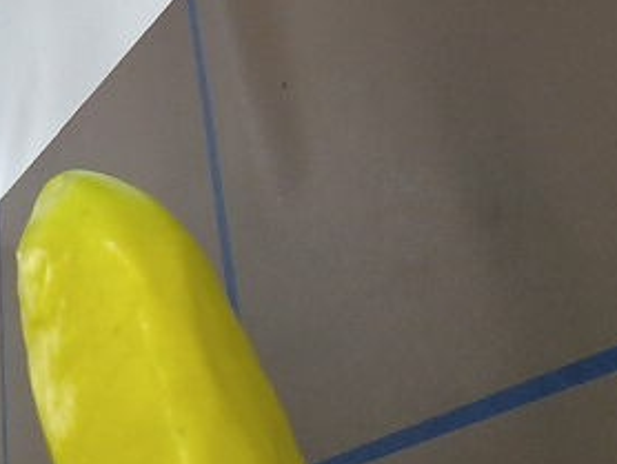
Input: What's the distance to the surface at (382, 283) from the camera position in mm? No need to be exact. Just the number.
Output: 577
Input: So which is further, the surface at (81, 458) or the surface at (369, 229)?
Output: surface at (369, 229)
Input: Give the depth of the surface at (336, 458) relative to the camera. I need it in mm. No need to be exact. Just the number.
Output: 586
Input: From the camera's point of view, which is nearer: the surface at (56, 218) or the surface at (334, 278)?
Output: surface at (56, 218)
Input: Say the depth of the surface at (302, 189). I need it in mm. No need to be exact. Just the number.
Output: 645
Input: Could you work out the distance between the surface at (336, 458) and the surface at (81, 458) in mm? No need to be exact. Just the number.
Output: 435
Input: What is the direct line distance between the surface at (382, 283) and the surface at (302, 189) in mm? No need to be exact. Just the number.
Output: 97
